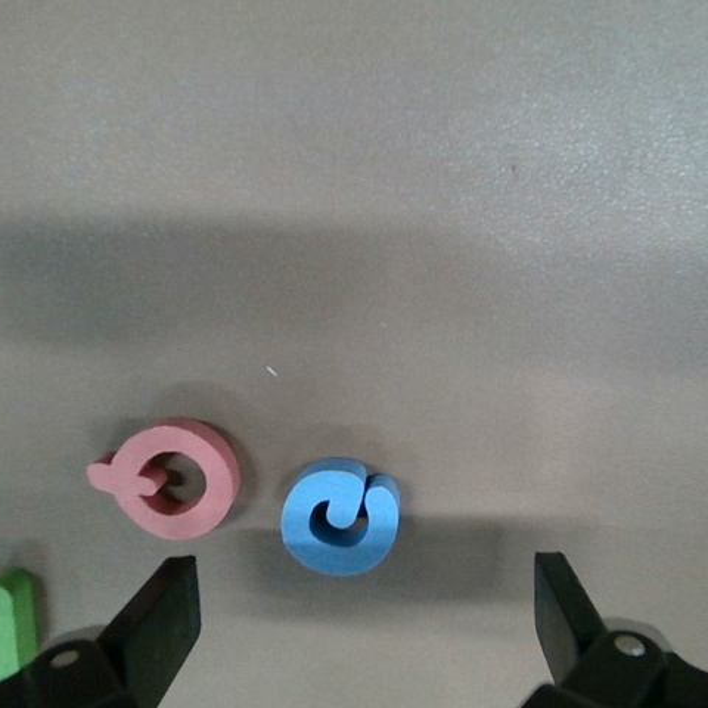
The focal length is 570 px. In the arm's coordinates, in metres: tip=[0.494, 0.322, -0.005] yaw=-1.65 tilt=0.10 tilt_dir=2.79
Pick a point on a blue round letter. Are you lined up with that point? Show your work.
Blue round letter: pixel (342, 518)
Where the gripper would land: (367, 564)
Gap right in the picture ≈ -0.005 m
Gap up in the picture ≈ 0.020 m
Picture right, in the arm's axes = (cos(yaw), sin(yaw)) = (cos(-1.65), sin(-1.65)) = (-0.079, -0.997)
Picture up, in the arm's axes = (-sin(yaw), cos(yaw)) = (0.997, -0.079)
Move = gap right × picture right + gap up × picture up = -0.005 × (-0.079, -0.997) + 0.020 × (0.997, -0.079) = (0.020, 0.003) m
New position = tip + move = (0.494, 0.322) + (0.020, 0.003) = (0.514, 0.325) m
Distance to move = √(0.020² + 0.003²) = 0.02022 m
Lined up (within 0.02 m)? 0.02022 ≥ 0.02, so no
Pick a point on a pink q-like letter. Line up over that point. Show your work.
Pink q-like letter: pixel (170, 477)
Where the gripper would land: (367, 564)
Gap right in the picture ≈ -0.053 m
Gap up in the picture ≈ 0.028 m
Picture right, in the arm's axes = (cos(yaw), sin(yaw)) = (cos(-1.65), sin(-1.65)) = (-0.079, -0.997)
Picture up, in the arm's axes = (-sin(yaw), cos(yaw)) = (0.997, -0.079)
Move = gap right × picture right + gap up × picture up = -0.053 × (-0.079, -0.997) + 0.028 × (0.997, -0.079) = (0.032, 0.051) m
New position = tip + move = (0.494, 0.322) + (0.032, 0.051) = (0.526, 0.373) m
Distance to move = √(0.032² + 0.051²) = 0.060 m
Lined up before the move (within 0.02 m)? 0.060 ≥ 0.02, so no
